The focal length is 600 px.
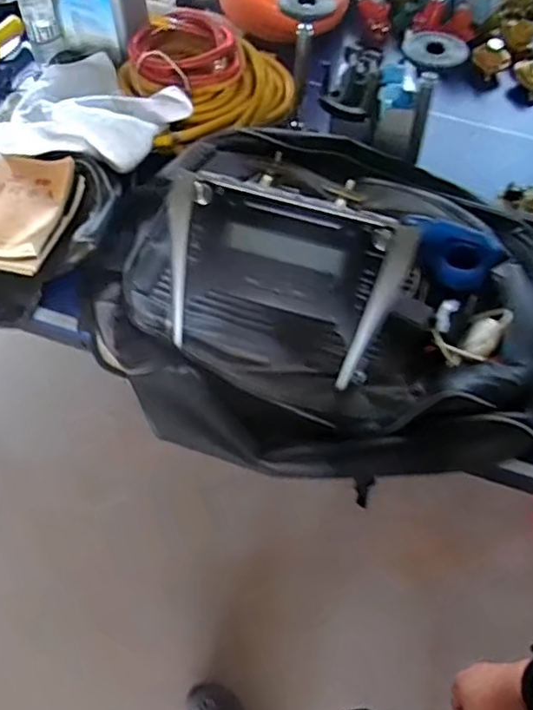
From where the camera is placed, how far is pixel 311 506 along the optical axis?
5.229 ft

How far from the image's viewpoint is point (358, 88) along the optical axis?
1098 mm

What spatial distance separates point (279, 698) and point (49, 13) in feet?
5.417

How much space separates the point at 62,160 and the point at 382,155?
0.560 meters

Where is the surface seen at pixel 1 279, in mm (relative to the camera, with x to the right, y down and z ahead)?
(-409, -116, 953)

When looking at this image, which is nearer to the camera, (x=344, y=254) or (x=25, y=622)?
(x=344, y=254)

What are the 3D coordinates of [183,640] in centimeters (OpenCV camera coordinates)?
(-21.9, 75.9, 161.1)

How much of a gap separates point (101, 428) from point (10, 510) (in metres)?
0.343

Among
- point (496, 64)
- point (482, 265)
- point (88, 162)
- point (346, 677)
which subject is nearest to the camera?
point (482, 265)

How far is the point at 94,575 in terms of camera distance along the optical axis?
1.700 m

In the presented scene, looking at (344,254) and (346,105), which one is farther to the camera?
(346,105)

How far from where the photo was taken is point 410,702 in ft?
4.769

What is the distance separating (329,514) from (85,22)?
4.171 feet

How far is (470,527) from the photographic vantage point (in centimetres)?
169.3

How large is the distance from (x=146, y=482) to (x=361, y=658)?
729 millimetres

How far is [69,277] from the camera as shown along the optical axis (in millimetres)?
958

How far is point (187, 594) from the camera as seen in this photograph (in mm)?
1635

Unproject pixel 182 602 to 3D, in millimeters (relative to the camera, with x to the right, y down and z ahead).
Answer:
(-224, 667, 1636)

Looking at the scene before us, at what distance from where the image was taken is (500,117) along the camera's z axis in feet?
4.348

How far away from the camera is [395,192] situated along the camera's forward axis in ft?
3.392

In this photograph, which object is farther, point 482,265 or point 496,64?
point 496,64

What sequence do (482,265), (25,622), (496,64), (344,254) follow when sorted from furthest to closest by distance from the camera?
(25,622)
(496,64)
(482,265)
(344,254)

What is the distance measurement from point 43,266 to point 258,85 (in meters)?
0.553
